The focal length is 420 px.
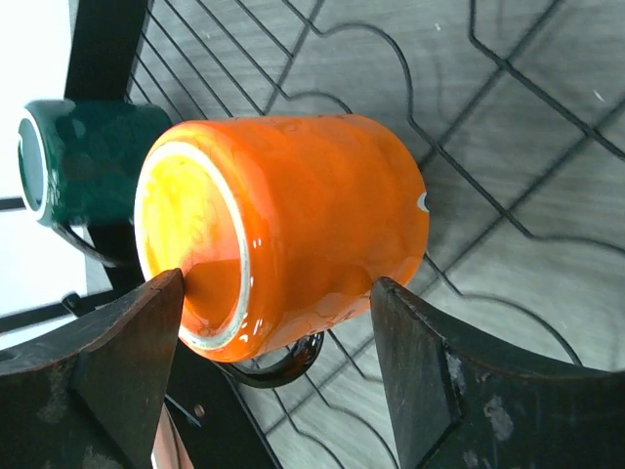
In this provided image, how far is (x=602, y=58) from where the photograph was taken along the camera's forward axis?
14.9 cm

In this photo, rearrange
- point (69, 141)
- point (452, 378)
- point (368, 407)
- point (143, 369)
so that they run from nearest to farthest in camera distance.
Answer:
point (452, 378) → point (143, 369) → point (368, 407) → point (69, 141)

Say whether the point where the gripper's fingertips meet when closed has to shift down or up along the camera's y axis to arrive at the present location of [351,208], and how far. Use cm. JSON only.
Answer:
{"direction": "up", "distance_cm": 2.6}

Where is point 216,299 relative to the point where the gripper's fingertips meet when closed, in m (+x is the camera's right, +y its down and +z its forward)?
(-0.018, 0.004, -0.015)

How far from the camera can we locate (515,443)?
0.204 feet

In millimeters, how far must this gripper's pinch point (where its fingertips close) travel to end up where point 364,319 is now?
76

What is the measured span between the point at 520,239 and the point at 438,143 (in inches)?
2.10

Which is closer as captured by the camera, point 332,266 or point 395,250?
point 332,266

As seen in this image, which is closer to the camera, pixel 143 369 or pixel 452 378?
pixel 452 378

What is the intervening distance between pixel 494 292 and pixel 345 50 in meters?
0.137

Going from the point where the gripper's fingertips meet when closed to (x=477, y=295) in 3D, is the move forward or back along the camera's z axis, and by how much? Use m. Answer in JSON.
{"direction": "forward", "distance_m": 0.040}

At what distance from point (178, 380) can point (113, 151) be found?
0.497 feet

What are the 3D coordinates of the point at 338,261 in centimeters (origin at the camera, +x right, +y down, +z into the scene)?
(0.8, 0.9, 13.9)

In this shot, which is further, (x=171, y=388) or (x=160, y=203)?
(x=171, y=388)

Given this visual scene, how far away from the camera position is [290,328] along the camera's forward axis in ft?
0.440

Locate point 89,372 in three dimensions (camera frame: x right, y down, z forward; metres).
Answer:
(-0.042, 0.026, 0.075)

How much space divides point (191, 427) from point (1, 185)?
44.8cm

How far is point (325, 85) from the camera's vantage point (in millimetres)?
228

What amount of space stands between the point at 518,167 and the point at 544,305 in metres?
0.055

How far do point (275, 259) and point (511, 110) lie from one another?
115 millimetres

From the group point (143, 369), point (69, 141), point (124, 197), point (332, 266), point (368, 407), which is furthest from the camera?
point (124, 197)

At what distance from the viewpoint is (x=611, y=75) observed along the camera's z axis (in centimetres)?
14.8

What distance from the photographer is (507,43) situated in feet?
0.548

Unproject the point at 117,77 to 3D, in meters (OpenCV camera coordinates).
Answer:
(-0.157, -0.126, 0.328)

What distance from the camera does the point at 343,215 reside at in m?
0.139

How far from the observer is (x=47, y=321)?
0.812 ft

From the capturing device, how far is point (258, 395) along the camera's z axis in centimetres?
27.2
